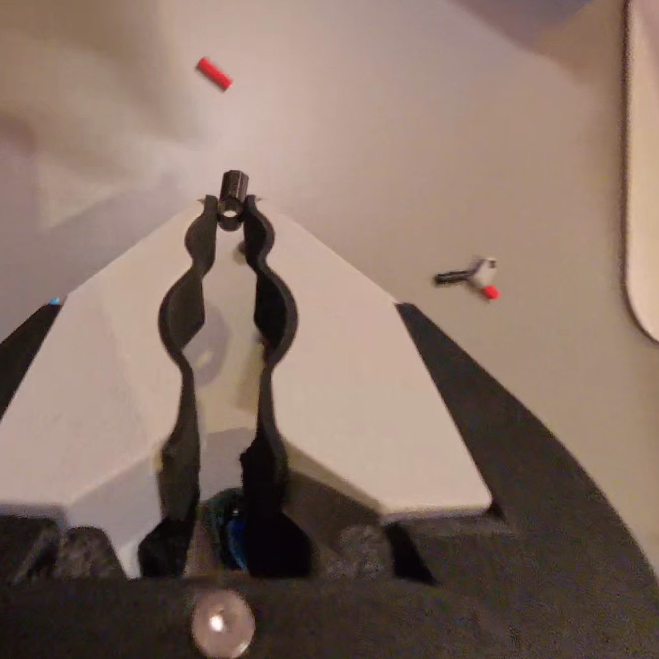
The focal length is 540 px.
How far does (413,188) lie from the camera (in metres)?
0.257

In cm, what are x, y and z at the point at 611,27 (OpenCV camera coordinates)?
(16.2, -18.3, 33.4)

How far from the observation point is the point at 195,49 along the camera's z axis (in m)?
0.205

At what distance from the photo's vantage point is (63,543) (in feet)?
0.195

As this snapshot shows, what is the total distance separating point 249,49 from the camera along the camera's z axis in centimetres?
21.8

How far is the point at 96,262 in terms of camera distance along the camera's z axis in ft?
0.604

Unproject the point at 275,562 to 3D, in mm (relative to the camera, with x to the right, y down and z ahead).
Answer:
(-24, 84, 213)

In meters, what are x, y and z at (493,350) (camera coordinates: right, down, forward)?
(0.071, 0.006, 0.274)

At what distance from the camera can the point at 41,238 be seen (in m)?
0.174

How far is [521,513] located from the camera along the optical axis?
7.2cm

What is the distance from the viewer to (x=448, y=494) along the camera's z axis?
0.072 metres

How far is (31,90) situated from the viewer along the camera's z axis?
17.2cm
